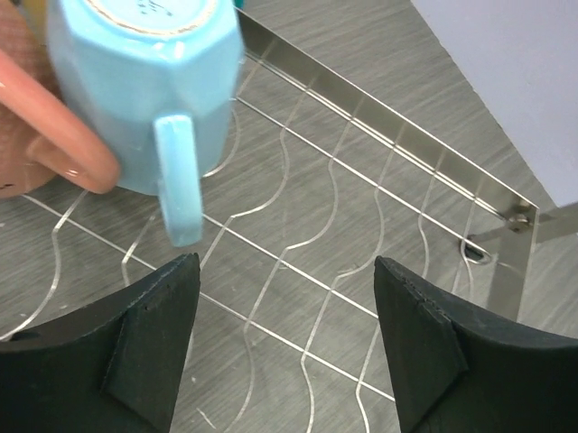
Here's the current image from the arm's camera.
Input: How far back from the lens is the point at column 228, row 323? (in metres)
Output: 0.264 metres
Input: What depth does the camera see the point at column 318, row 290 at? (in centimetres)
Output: 29.1 centimetres
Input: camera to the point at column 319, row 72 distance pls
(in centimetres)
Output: 26.3 centimetres
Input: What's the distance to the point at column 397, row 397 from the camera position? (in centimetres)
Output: 11.7 centimetres
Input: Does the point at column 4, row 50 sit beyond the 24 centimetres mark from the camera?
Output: No
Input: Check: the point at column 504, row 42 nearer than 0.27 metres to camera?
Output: No
